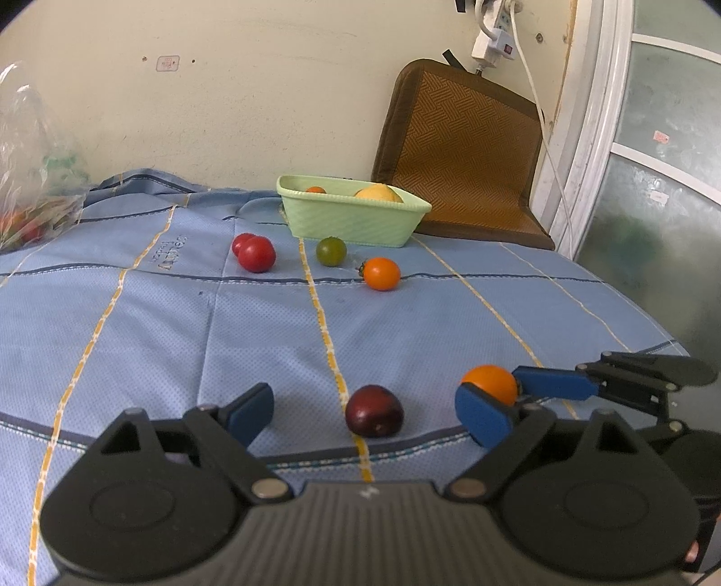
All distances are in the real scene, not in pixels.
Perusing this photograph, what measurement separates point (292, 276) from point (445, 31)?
49.6cm

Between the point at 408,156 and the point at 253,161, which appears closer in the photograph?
the point at 253,161

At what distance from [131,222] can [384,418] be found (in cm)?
36.4

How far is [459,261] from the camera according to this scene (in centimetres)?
37.7

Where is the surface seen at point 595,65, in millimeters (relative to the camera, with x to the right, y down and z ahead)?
(495, -534, 456)

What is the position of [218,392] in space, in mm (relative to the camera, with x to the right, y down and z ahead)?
(-75, 42, 153)

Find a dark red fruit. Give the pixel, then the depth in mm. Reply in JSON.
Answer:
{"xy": [374, 410], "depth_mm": 144}

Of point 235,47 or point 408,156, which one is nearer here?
point 235,47

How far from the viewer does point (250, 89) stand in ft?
1.24

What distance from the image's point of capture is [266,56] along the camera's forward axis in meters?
0.35

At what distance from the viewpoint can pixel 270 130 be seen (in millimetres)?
426

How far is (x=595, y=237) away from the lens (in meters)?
0.56

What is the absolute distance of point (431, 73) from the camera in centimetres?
42.2

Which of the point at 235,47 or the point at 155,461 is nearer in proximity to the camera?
the point at 155,461

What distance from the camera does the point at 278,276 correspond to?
262 mm

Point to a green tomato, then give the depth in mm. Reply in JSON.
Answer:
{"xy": [330, 251], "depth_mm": 287}

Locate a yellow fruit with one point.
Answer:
[379, 193]

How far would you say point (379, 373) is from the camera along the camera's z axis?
190mm

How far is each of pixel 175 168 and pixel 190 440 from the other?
466 mm

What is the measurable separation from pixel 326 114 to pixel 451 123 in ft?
0.68

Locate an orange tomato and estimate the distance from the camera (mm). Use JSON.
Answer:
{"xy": [381, 272], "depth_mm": 265}
